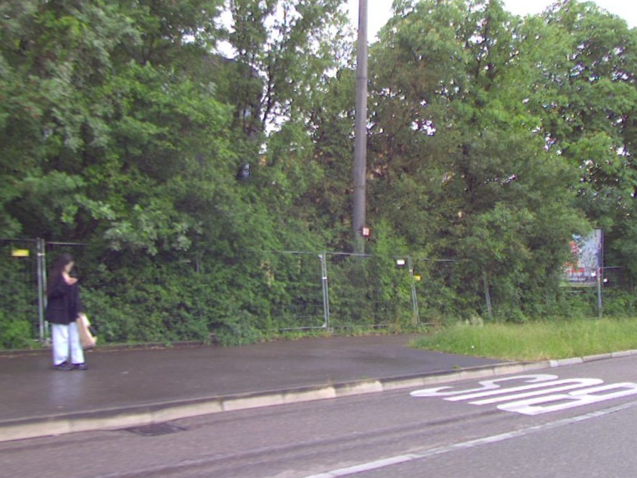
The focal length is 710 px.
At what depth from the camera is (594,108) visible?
29364 mm

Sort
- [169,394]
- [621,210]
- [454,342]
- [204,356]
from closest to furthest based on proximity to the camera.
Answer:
1. [169,394]
2. [204,356]
3. [454,342]
4. [621,210]

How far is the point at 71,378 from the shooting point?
9802 millimetres

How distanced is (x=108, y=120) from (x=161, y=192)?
1665 mm

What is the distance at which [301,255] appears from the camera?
55.3 feet

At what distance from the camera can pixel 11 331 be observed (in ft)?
39.2

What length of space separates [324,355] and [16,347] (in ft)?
17.7

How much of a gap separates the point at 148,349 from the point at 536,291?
1478 cm

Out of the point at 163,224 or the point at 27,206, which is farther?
the point at 163,224

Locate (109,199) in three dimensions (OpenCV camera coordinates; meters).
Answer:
(-3.92, -0.71, 13.05)

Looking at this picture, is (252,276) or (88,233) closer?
(88,233)

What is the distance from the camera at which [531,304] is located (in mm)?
23093

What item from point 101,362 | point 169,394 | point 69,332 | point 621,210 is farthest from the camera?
point 621,210

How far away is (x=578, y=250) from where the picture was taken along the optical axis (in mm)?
25888

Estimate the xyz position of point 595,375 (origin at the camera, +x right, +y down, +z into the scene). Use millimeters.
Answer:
(4741, 2273, 12448)

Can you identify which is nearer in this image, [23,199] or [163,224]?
[23,199]

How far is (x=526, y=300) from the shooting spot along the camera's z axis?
2357 cm

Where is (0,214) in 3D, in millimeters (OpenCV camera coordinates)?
(-5328, -401, 11523)

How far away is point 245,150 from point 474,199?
11641 millimetres

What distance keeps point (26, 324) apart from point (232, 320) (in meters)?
4.30

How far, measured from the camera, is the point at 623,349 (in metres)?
16.2

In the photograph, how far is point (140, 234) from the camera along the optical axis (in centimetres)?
1303

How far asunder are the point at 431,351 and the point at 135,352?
569cm
